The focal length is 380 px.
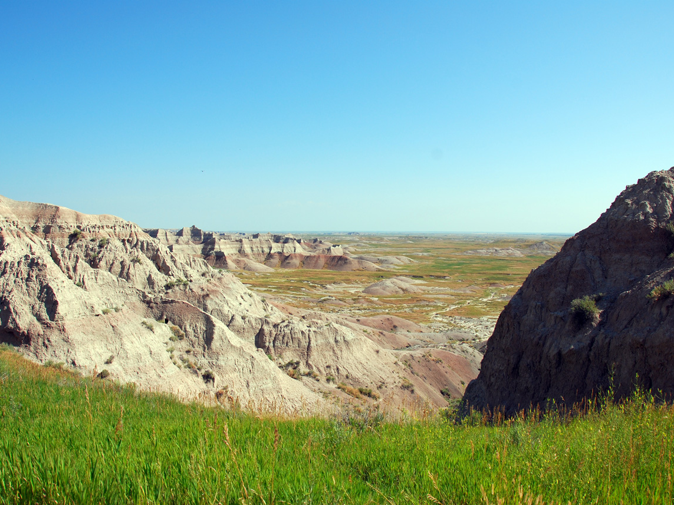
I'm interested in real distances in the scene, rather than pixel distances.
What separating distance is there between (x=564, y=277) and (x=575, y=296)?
1117 mm

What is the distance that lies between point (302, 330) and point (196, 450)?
23.7 metres

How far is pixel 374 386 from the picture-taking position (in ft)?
86.0

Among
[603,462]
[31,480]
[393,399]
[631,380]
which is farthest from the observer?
[393,399]

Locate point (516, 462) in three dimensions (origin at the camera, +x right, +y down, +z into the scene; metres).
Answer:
(1.93, 2.27, 4.11)

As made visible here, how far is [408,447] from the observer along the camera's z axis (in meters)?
4.86

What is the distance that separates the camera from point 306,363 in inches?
1022

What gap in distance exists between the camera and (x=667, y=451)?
405 cm

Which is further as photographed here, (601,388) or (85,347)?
(85,347)

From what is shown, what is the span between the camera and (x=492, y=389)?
16.3m

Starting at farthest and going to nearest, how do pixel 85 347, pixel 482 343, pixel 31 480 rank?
pixel 482 343 > pixel 85 347 > pixel 31 480

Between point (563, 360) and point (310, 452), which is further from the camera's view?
point (563, 360)

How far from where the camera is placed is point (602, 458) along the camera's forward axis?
4.03 m

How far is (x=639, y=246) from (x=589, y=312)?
3577 mm

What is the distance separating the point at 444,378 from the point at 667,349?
70.1 ft

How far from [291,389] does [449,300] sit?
58.2m

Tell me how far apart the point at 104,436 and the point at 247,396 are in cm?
1691

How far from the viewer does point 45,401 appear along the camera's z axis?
6.13m

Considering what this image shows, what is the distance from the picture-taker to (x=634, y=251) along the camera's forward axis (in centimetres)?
1452

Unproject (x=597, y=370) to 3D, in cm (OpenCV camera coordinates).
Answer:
(841, 382, 1234)

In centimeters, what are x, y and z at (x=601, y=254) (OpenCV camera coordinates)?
(1080, 11, 1565)

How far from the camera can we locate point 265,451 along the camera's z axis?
4.23 m

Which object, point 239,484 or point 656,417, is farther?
point 656,417
